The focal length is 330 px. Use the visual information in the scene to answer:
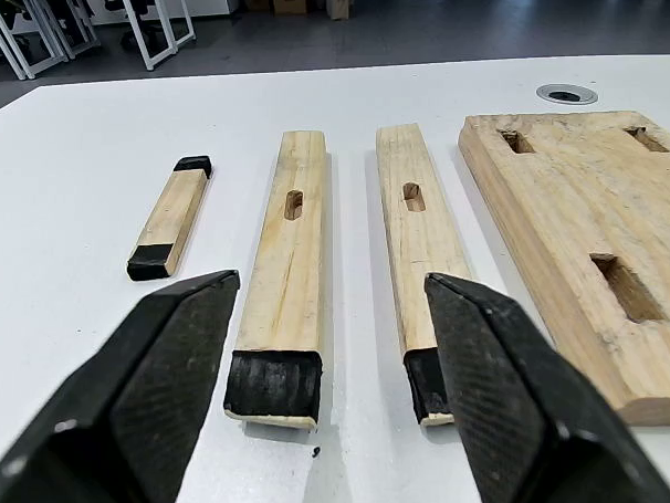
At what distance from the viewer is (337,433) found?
130mm

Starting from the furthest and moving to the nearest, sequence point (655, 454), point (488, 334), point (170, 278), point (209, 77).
point (209, 77)
point (170, 278)
point (655, 454)
point (488, 334)

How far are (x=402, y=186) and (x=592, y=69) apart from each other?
15.06 inches

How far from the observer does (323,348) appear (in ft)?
0.510

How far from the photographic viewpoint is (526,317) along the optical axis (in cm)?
6.5

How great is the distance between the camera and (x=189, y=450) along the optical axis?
0.230 ft

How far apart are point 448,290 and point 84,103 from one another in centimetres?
52.1

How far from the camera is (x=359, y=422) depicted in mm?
133

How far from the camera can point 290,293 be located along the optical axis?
15.5 cm

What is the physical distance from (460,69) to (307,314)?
429mm

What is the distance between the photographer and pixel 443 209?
0.194m

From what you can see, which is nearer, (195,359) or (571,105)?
(195,359)

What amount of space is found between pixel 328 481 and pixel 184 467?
0.071m

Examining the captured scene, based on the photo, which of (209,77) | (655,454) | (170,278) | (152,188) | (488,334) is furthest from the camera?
(209,77)

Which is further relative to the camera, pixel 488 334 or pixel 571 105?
pixel 571 105

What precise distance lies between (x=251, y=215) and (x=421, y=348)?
15.7cm

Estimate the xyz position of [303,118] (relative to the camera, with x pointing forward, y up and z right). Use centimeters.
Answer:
(35.5, 13.8, -3.3)

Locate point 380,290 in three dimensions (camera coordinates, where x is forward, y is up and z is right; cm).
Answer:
(18.3, -2.1, 2.5)

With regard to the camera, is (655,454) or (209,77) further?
(209,77)

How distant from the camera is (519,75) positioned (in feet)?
1.346

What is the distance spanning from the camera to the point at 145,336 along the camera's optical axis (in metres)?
0.061

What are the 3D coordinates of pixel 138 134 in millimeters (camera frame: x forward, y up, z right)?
(352, 119, -200)

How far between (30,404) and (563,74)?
0.558 m
